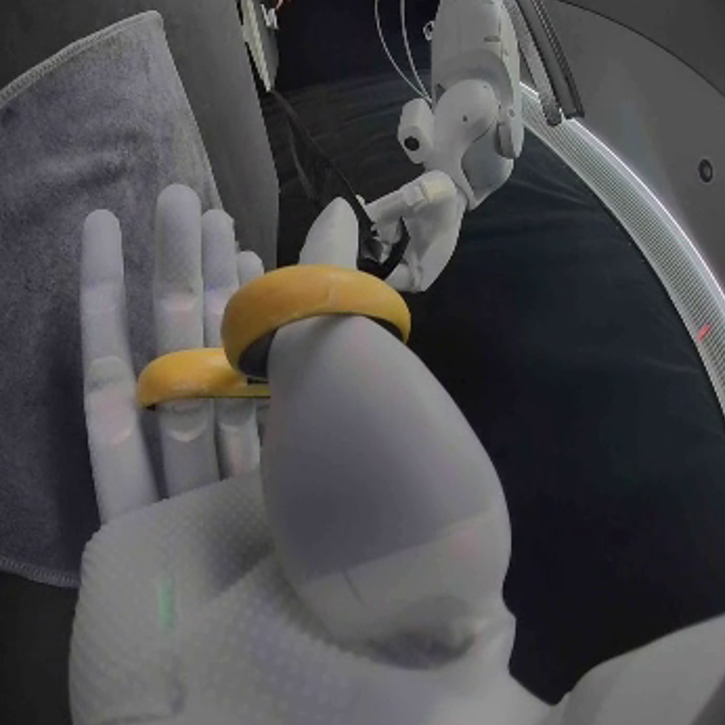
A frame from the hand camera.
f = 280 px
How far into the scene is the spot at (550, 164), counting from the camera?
133.7 cm

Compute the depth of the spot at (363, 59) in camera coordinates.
190.5 cm

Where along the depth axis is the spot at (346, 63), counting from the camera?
189.0 cm

